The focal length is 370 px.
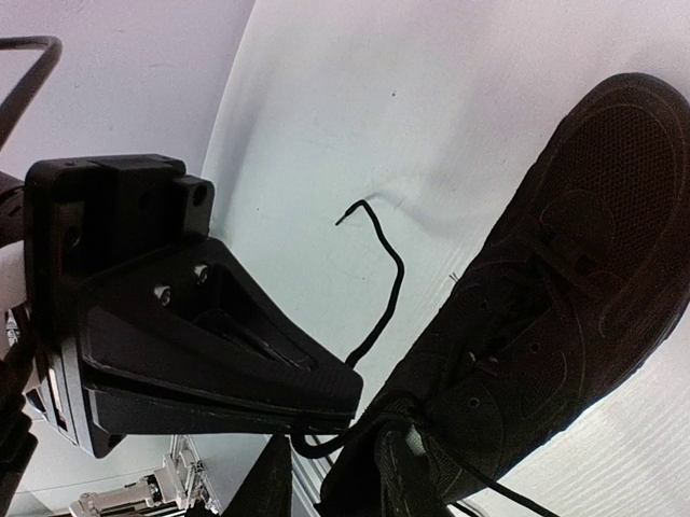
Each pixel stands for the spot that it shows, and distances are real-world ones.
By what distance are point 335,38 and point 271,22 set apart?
153 mm

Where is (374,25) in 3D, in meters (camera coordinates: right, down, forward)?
(0.032, -0.201, 0.276)

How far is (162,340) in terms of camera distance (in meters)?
0.083

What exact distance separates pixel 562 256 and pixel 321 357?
0.092 metres

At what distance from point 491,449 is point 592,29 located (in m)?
0.224

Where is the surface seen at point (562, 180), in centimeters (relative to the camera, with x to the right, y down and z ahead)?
(8.6, -3.0, 12.2)

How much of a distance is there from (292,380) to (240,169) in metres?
0.427

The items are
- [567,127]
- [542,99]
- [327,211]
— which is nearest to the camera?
[567,127]

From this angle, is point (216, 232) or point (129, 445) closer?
point (216, 232)

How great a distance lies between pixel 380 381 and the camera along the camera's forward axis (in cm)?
29.9

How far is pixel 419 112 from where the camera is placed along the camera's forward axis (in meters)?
0.251

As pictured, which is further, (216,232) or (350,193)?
(216,232)

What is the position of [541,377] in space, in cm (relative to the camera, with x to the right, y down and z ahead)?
(7.8, 4.5, 12.3)

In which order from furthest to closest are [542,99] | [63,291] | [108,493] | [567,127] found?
1. [108,493]
2. [542,99]
3. [567,127]
4. [63,291]

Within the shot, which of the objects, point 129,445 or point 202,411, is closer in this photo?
point 202,411

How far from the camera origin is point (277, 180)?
405mm

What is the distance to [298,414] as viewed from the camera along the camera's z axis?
9.7 centimetres

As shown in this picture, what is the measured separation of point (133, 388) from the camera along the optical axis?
0.286ft

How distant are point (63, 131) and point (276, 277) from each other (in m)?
0.407

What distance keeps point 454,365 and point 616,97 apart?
124 mm

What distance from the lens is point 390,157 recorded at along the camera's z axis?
0.904 feet

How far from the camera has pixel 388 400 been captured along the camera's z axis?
6.65 inches

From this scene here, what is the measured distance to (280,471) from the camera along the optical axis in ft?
0.239
